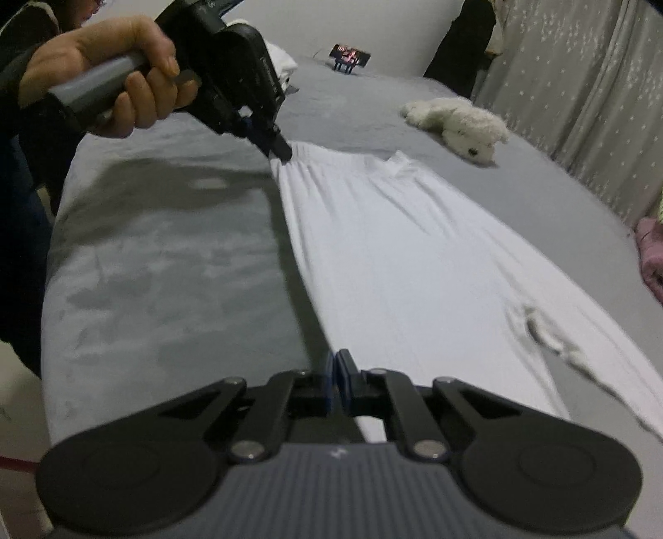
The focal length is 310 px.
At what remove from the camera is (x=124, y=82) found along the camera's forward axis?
0.14 meters

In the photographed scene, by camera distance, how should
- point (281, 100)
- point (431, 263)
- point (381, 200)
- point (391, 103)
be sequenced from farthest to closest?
point (391, 103), point (381, 200), point (431, 263), point (281, 100)

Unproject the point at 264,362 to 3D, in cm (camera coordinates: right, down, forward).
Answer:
(-4.1, 4.4, 17.1)

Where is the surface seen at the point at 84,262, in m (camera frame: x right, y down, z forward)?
(-0.190, -0.017, 0.175)

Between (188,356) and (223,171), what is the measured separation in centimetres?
21.4

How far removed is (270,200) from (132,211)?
0.429 feet

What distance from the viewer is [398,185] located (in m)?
0.36

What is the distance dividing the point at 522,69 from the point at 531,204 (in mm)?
2258

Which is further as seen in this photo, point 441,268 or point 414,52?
point 414,52

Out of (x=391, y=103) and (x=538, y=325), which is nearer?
(x=538, y=325)

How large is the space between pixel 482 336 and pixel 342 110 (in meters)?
0.52

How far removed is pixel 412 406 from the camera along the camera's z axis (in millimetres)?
72

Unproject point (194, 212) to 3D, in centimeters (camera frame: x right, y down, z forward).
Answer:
(-12.1, -6.3, 24.1)

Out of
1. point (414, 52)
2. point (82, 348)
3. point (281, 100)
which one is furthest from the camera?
point (414, 52)

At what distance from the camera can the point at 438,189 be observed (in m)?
0.38

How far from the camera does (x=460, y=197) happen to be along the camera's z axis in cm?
38.9

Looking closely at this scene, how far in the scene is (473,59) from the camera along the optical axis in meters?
1.91

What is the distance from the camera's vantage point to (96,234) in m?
0.20

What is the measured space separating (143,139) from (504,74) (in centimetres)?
273.9

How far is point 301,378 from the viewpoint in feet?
0.31

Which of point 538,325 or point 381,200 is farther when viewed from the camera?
point 381,200

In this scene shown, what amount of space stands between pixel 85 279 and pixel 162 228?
78 mm

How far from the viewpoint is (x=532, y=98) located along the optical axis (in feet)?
5.65
